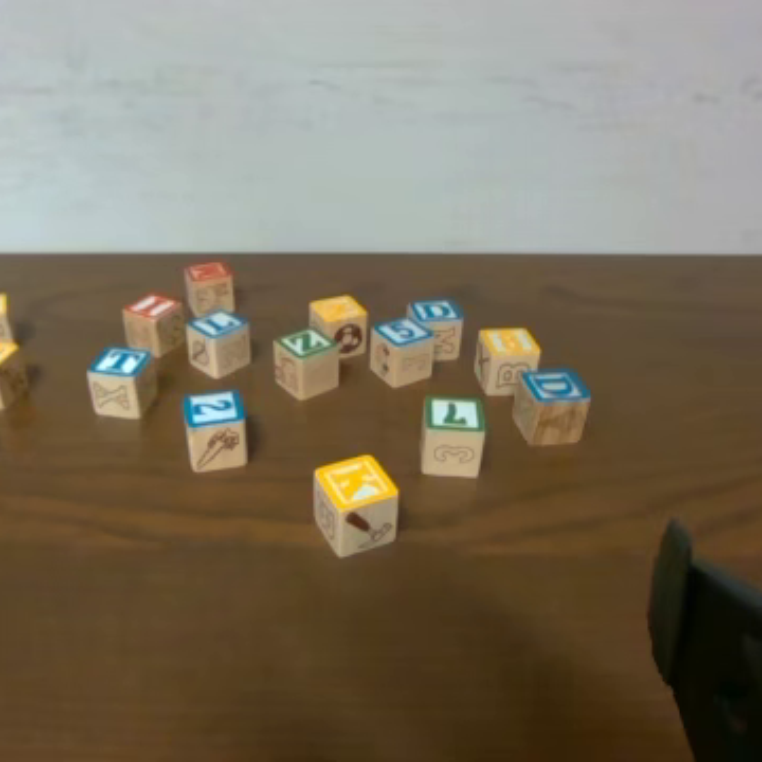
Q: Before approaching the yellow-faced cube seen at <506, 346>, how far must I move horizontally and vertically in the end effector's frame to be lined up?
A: It's 12.3cm to the right and 8.4cm down in the gripper's frame.
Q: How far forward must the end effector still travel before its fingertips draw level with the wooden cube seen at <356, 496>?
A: 18.3cm more.
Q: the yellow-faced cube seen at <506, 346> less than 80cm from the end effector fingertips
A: yes
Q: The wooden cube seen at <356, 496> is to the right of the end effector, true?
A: yes
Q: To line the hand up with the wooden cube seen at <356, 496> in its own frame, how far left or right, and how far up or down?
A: To line the gripper up with the wooden cube seen at <356, 496> in its own frame, it should move 2.3cm to the right and 10.3cm down.
